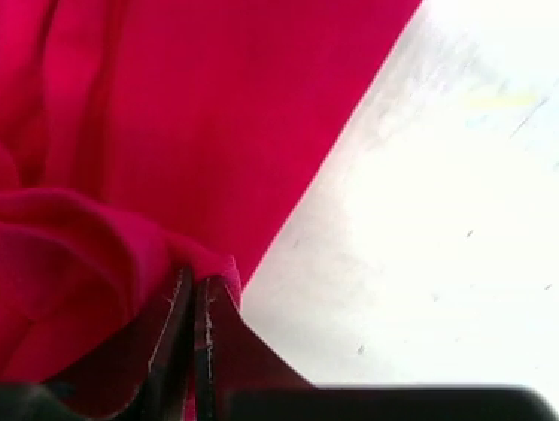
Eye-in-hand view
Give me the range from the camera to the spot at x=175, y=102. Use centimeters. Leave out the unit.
17.4
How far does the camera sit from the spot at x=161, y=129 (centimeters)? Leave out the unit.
17.5
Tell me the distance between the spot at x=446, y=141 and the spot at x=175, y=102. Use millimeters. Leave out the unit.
86
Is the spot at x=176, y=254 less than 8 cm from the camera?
no
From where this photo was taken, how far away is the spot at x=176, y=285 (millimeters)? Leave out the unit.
128
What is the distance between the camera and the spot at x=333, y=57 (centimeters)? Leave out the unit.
17.5
